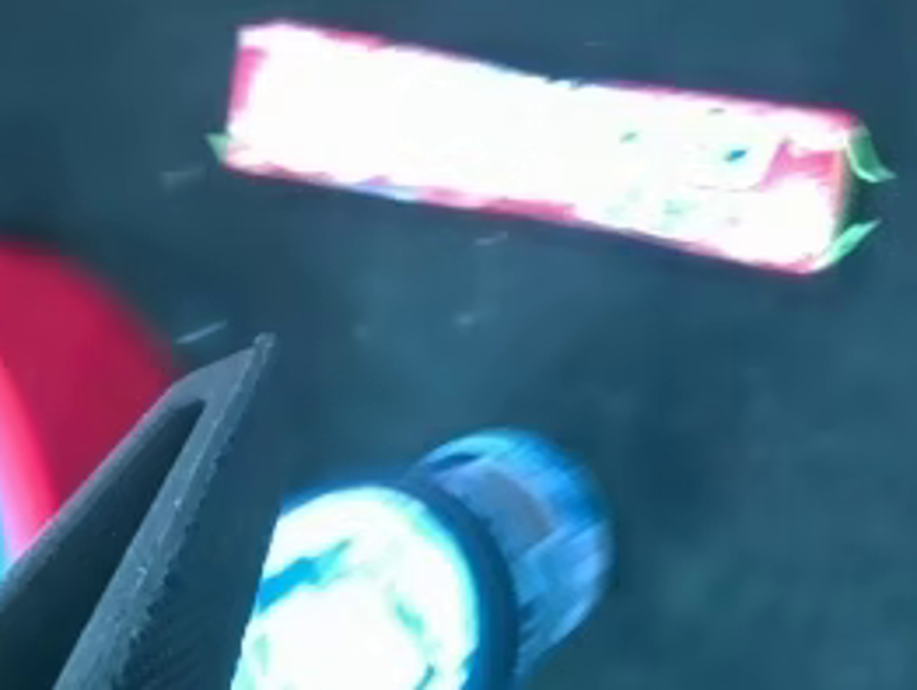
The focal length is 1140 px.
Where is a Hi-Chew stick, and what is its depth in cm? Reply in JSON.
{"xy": [540, 152], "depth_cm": 22.1}
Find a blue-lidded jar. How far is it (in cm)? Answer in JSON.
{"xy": [393, 632], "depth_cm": 16.8}
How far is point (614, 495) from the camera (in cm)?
24.2
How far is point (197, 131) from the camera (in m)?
0.254
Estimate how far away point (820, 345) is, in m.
0.229
